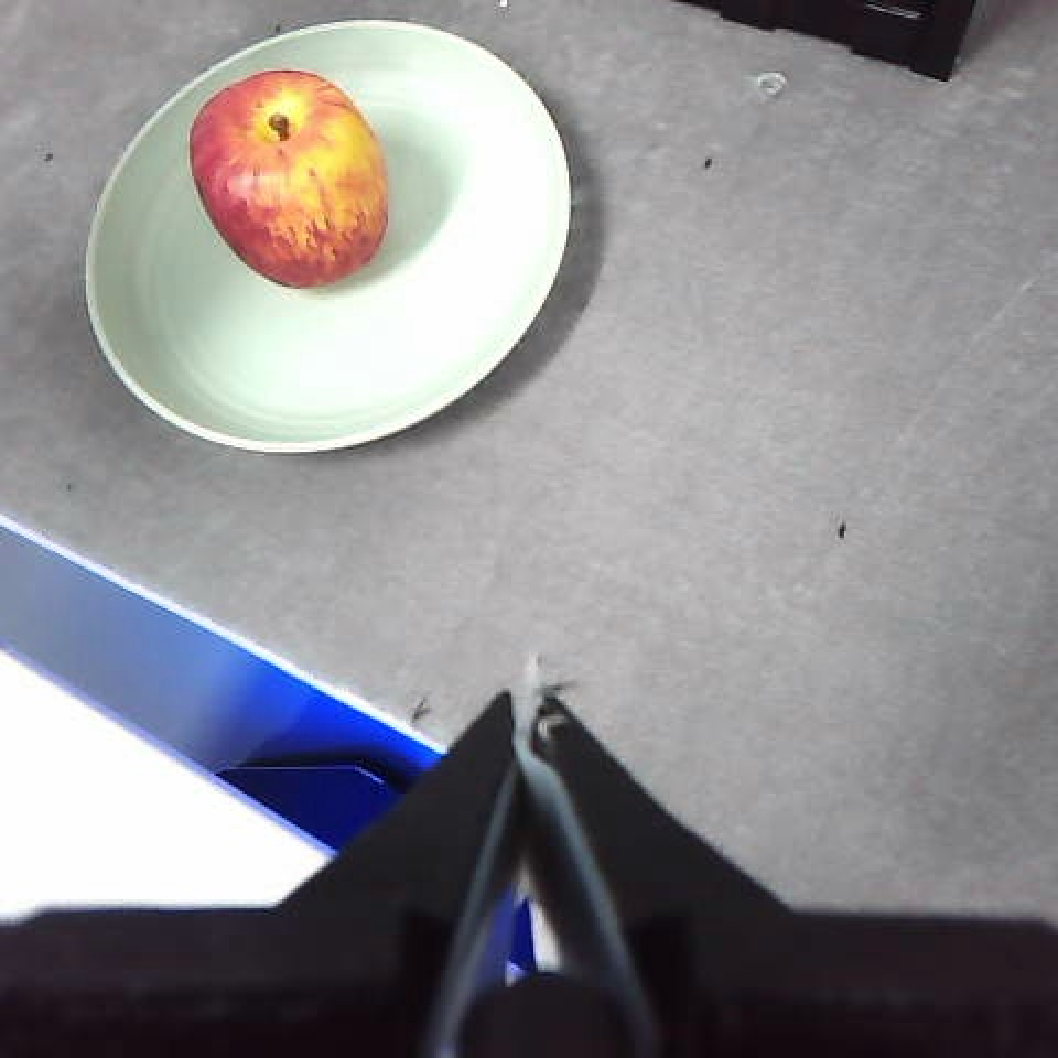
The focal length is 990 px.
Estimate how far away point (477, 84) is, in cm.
41.9
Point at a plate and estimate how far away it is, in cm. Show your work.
Location: (250, 362)
Endpoints: (155, 410), (502, 62)
Apparent span = √((502 − 155)² + (410 − 62)²) = 491 px
Actual span ≈ 20.0 cm
Distance = focal length × actual span / apparent span = 990 × 20.0 / 491 = 40.3 cm
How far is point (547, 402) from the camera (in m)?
0.386
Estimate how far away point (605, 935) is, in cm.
7.9
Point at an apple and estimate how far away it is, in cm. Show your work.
Location: (283, 153)
Endpoints: (212, 218), (376, 136)
Apparent span = √((376 − 212)² + (218 − 136)²) = 183 px
Actual span ≈ 6.7 cm
Distance = focal length × actual span / apparent span = 990 × 6.7 / 183 = 36.2 cm
